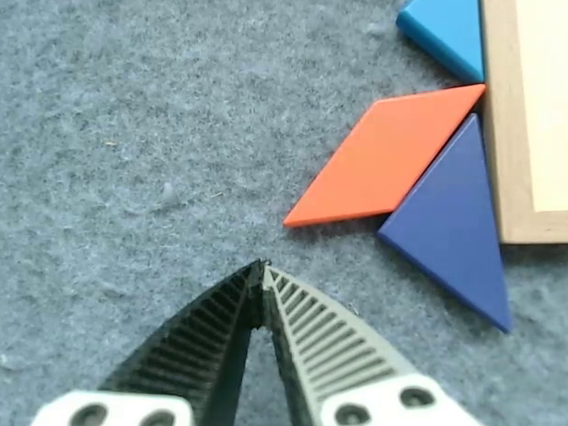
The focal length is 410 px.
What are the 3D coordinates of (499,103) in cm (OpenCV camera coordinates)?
(6.4, -3.3, 12.4)

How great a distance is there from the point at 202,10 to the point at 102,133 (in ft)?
0.184

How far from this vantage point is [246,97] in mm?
143

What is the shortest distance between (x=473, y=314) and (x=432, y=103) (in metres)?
0.065

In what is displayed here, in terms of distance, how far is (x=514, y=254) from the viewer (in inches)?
5.01

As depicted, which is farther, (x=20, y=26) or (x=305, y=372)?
(x=20, y=26)

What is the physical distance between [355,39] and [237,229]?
0.075m

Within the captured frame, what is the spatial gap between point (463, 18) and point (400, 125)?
1.52 inches

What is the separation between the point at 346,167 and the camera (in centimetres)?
12.7

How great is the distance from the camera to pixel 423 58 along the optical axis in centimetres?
13.7

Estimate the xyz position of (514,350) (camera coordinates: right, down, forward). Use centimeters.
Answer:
(6.9, 4.1, 12.5)

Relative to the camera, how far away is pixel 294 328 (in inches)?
3.85

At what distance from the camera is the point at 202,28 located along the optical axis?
0.147 meters

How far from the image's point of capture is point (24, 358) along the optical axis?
0.144 metres

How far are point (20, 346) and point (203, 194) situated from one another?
83 mm

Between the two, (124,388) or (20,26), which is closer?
(124,388)

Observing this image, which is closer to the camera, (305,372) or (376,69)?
(305,372)

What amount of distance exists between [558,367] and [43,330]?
16.5 cm

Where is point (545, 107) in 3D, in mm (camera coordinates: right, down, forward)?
(79, -32, 126)

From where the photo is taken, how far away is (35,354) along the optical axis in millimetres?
144

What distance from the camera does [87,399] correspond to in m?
0.073
